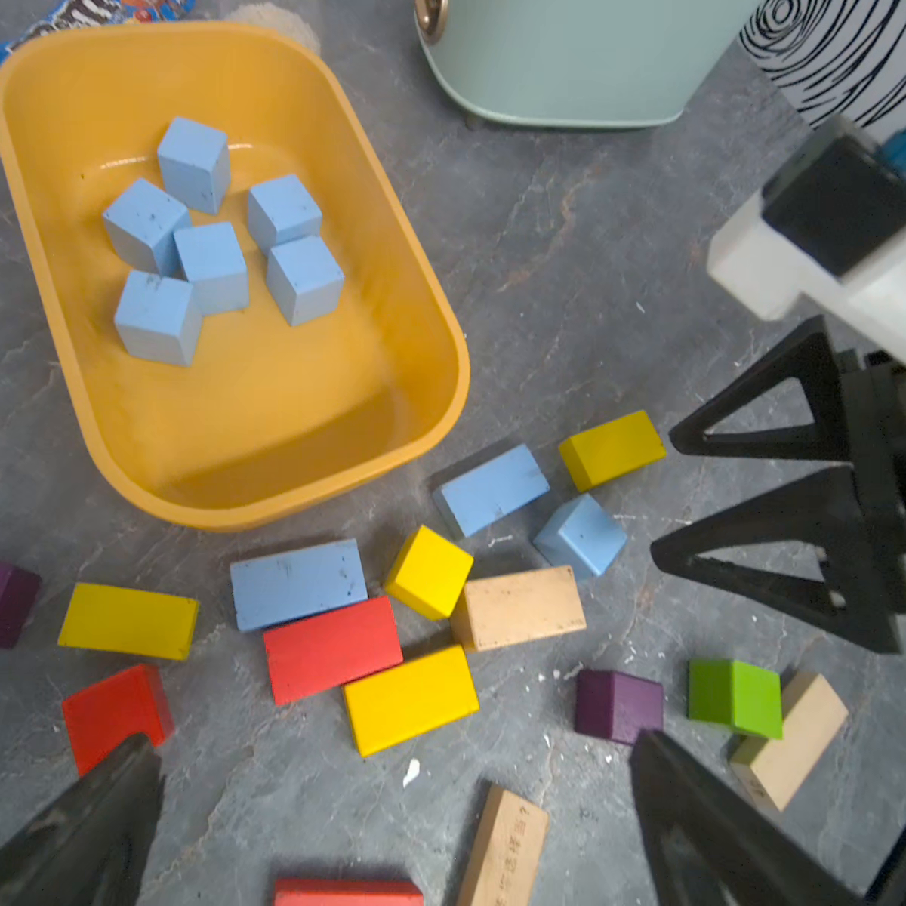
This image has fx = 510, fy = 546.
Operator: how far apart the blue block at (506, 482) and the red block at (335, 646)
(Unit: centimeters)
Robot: That's roughly 12.1 centimeters.
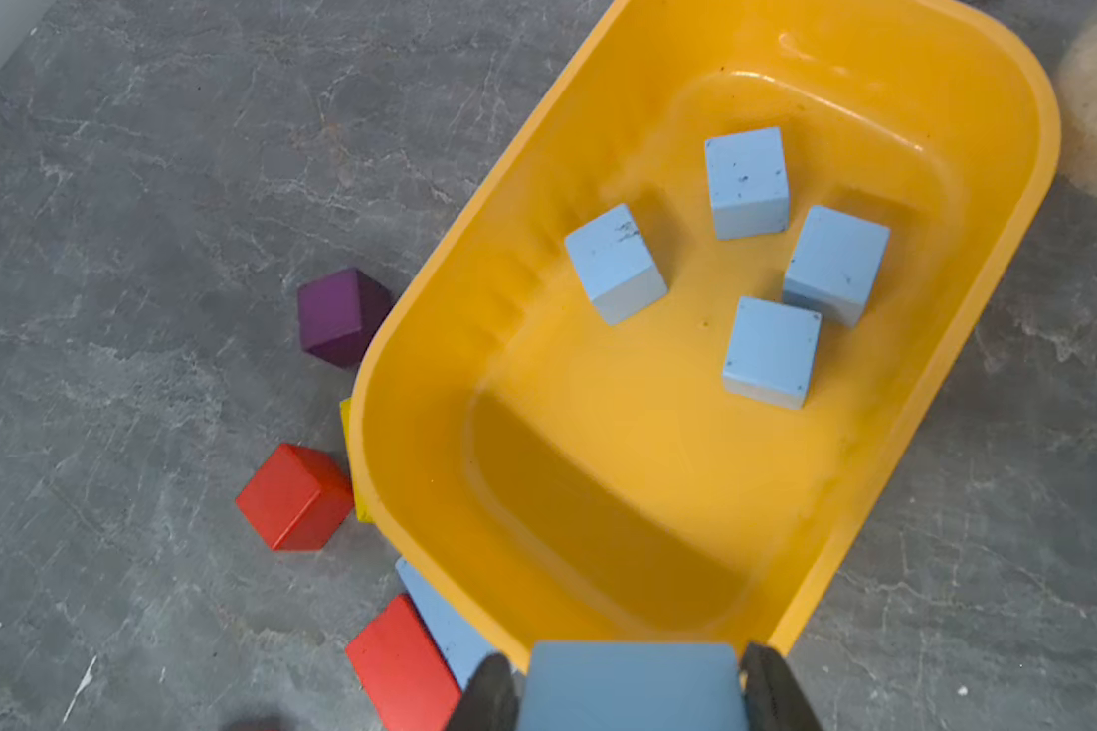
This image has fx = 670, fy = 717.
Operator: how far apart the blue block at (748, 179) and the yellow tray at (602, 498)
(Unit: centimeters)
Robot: That's roughly 13.0 centimeters.
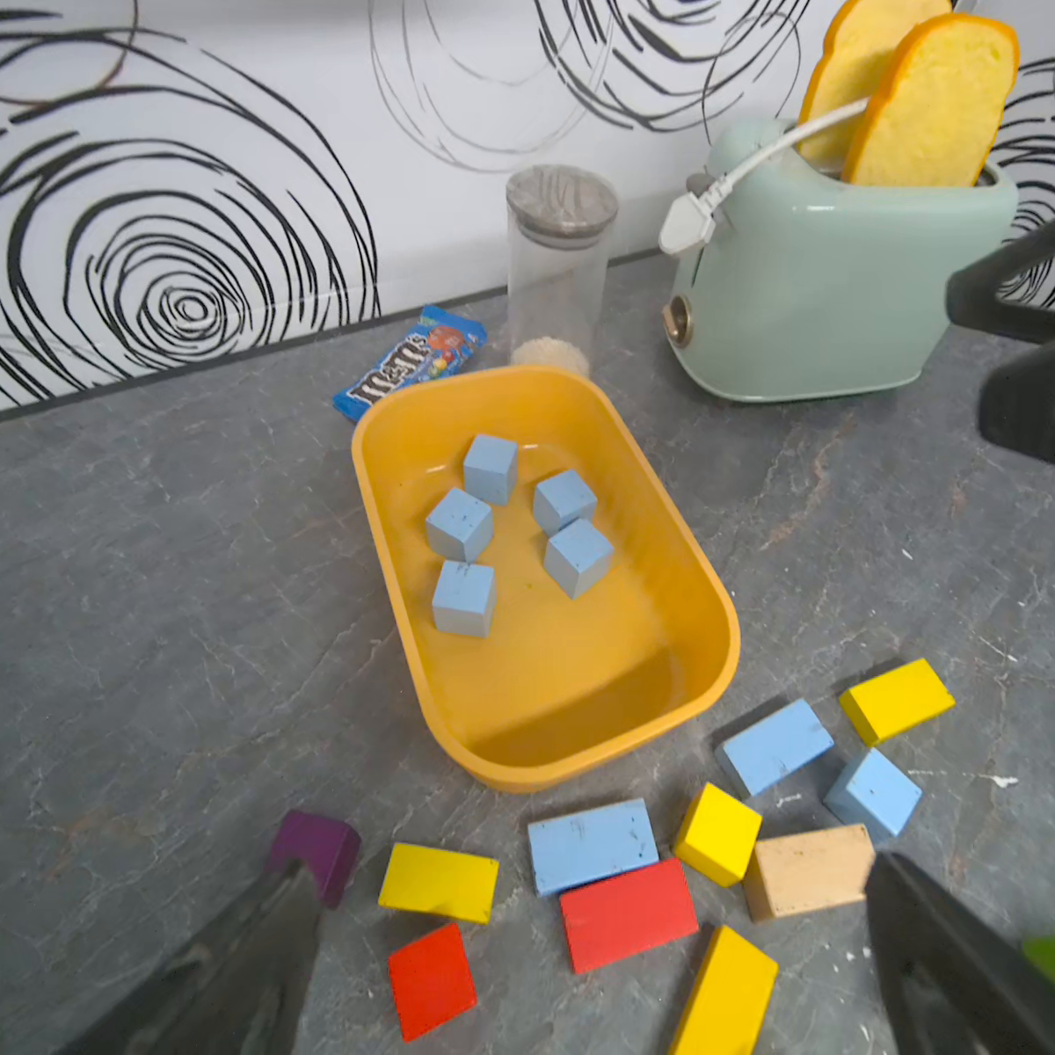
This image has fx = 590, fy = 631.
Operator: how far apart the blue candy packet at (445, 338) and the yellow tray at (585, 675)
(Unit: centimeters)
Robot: That's roughly 29.0 centimeters.
